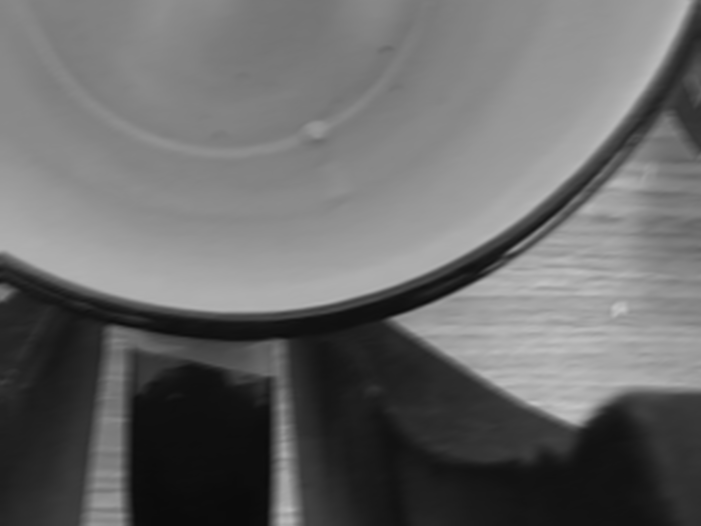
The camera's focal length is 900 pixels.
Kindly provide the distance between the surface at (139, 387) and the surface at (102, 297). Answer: 22 mm
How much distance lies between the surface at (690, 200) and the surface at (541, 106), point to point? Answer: 103 mm
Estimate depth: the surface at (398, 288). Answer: 80 mm
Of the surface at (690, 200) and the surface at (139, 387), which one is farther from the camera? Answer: The surface at (690, 200)
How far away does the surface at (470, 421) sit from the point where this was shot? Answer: 81 mm
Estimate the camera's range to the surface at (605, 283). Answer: 185 mm
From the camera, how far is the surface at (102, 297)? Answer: 77 mm
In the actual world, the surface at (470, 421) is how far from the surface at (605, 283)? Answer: 112 mm
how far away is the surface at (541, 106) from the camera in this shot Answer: 93 mm
